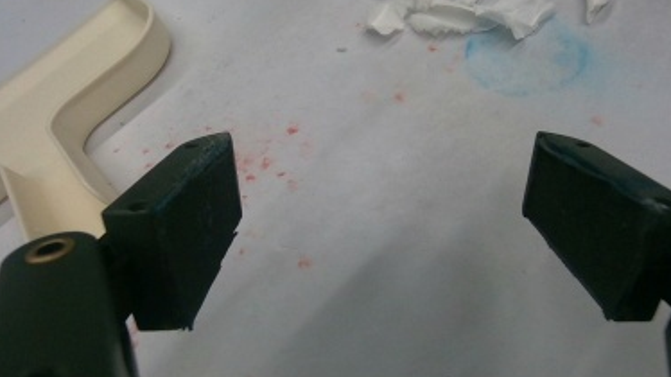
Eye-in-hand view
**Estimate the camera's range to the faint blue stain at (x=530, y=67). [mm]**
Close to 148 millimetres.

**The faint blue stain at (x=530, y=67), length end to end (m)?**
0.046 metres.

